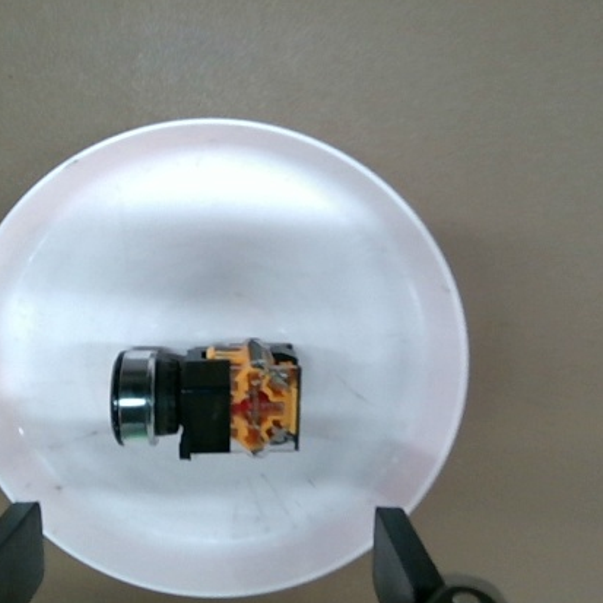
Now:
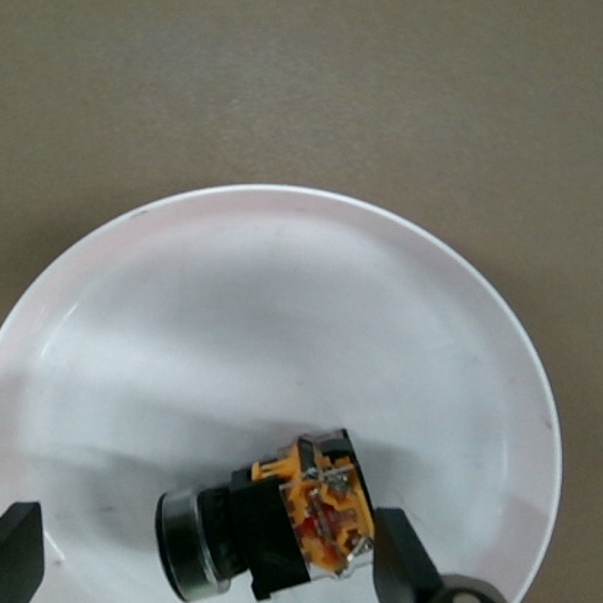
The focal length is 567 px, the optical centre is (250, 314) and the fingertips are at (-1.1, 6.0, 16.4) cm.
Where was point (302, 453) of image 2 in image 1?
[252, 349]
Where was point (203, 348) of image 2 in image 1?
[150, 276]
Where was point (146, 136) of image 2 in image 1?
[69, 98]
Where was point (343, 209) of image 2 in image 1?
[248, 133]
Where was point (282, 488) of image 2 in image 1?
[232, 369]
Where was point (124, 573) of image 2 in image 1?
[118, 488]
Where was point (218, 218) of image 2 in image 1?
[142, 158]
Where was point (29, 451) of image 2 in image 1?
[17, 394]
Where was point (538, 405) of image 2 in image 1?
[438, 278]
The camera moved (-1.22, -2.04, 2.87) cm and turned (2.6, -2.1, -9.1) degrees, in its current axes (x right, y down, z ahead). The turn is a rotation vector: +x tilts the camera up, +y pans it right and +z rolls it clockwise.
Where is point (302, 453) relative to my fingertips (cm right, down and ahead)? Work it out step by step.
In image 1: (252, 349)
Lens distortion: small
Corrected for the turn = (252, 349) rotated by (-2.6, 2.1, 9.1) degrees = (265, 376)
Parallax in y = 376 − 453 = -77 px
Pixels from centre = 376 − 314 = 62 px
Depth = (focal length × move down − pixels from centre × move ahead) / parallax = (567 × (-2.04) − 62 × 2.87) / (-77) = (-1156.68 − 177.94) / (-77) = -1334.62 / (-77) = 17.3 cm
Right of the camera = (x − centre x) × depth / focal length = (302 − 250) × 17.3 / 567 = 1.6 cm
Down from the camera = (y − centre y) × depth / focal length = (453 − 314) × 17.3 / 567 = 4.2 cm
From the fingertips = (right, down, depth) − fingertips = (1.6, 4.2, 17.3) − (-1.1, 6.0, 16.4) = (2.7, -1.8, 0.9) cm
Between the fingers? maybe
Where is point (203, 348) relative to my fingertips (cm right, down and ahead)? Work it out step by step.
In image 1: (150, 276)
Lens distortion: small
Corrected for the turn = (150, 276) rotated by (-2.6, 2.1, 9.1) degrees = (177, 288)
Parallax in y = 288 − 348 = -60 px
Pixels from centre = 288 − 314 = -26 px
Depth = (focal length × move down − pixels from centre × move ahead) / parallax = (567 × (-2.04) − (-26) × 2.87) / (-60) = (-1156.68 − (-74.62)) / (-60) = -1082.06 / (-60) = 18.0 cm
Right of the camera = (x − centre x) × depth / focal length = (203 − 250) × 18.0 / 567 = -1.5 cm
Down from the camera = (y − centre y) × depth / focal length = (348 − 314) × 18.0 / 567 = 1.1 cm
From the fingertips = (right, down, depth) − fingertips = (-1.5, 1.1, 18.0) − (-1.1, 6.0, 16.4) = (-0.4, -4.9, 1.6) cm
Between the fingers? no
